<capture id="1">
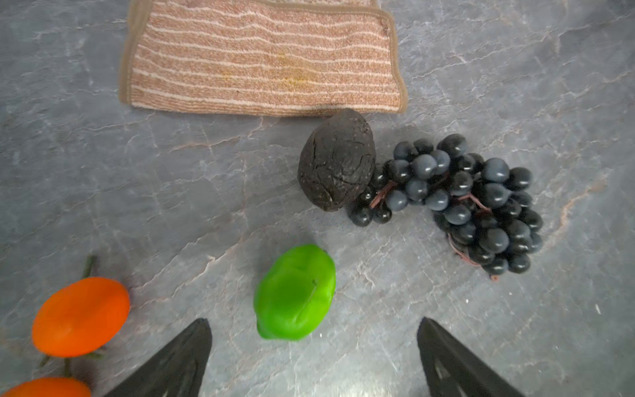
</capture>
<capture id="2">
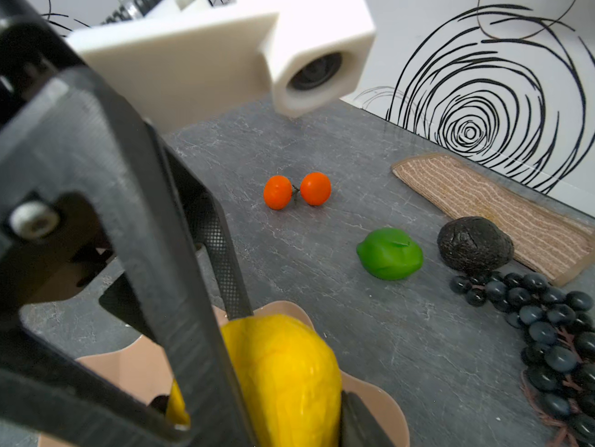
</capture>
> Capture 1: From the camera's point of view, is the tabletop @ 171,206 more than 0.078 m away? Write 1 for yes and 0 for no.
1
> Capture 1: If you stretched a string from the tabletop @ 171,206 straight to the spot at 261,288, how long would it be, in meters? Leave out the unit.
0.103
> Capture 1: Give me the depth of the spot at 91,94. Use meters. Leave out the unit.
0.187
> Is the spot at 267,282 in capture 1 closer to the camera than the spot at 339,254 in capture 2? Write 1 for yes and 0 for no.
1
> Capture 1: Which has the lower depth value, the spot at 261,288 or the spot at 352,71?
spot at 261,288
